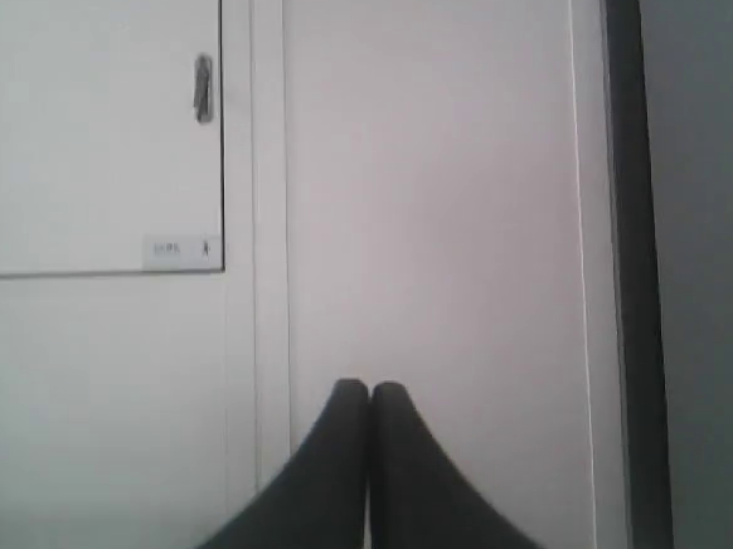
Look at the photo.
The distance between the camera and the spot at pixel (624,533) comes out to 112.6 centimetres.
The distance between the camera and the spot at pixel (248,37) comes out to 118.8 centimetres.
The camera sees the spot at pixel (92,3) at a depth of 119.8 centimetres.
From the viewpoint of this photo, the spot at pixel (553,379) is 114.6 centimetres away.
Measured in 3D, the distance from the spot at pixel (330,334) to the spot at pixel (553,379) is 42.0 centimetres.
